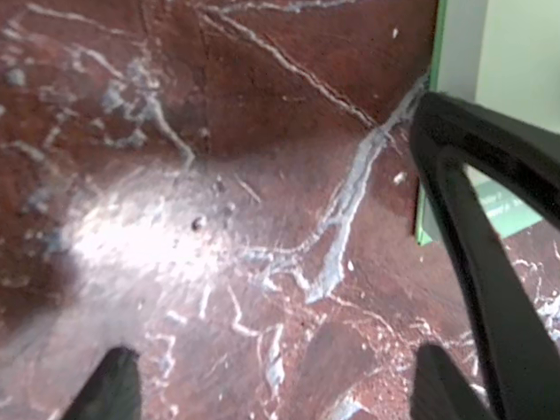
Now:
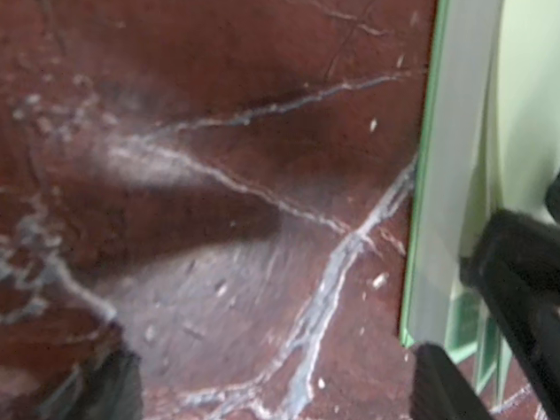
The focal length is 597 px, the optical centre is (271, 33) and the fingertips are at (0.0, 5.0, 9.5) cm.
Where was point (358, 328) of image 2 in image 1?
[381, 220]
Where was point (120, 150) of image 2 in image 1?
[204, 16]
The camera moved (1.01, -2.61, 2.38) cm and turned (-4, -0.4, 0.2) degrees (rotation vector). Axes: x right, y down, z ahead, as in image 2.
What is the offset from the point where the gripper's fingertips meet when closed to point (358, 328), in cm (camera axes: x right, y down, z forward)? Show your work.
Same point in image 1: (381, 220)
Lens distortion: small
Without the rotation = (381, 220) rotated by (4, 0.4, -0.2) degrees = (384, 175)
Shift in y = 175 − 328 = -153 px
Pixels from centre = 175 − 33 = 142 px
Depth = (focal length × move down − pixels from centre × move ahead) / shift = (597 × (-2.61) − 142 × 2.38) / (-153) = (-1558.17 − 337.96) / (-153) = -1896.13 / (-153) = 12.4 cm
Right of the camera ≈ 1.8 cm
Down from the camera ≈ 5.7 cm
Offset = (right, down, depth) − fingertips = (1.8, 5.7, 12.4) − (0.0, 5.0, 9.5) = (1.8, 0.7, 2.9) cm
Between the fingers? no
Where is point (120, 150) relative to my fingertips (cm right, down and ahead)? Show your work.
Same point in image 1: (204, 16)
Lens distortion: small
Without the rotation = (204, 16) rotated by (4, 0.4, -0.2) degrees = (208, -26)
Shift in y = -26 − 150 = -176 px
Pixels from centre = -26 − 33 = -59 px
Depth = (focal length × move down − pixels from centre × move ahead) / shift = (597 × (-2.61) − (-59) × 2.38) / (-176) = (-1558.17 − (-140.42)) / (-176) = -1417.75 / (-176) = 8.1 cm
Right of the camera = (x − centre x) × depth / focal length = (120 − 271) × 8.1 / 597 = -2.0 cm
Down from the camera = (y − centre y) × depth / focal length = (150 − 33) × 8.1 / 597 = 1.6 cm
Offset = (right, down, depth) − fingertips = (-2.0, 1.6, 8.1) − (0.0, 5.0, 9.5) = (-2.0, -3.4, -1.4) cm
Between the fingers? no
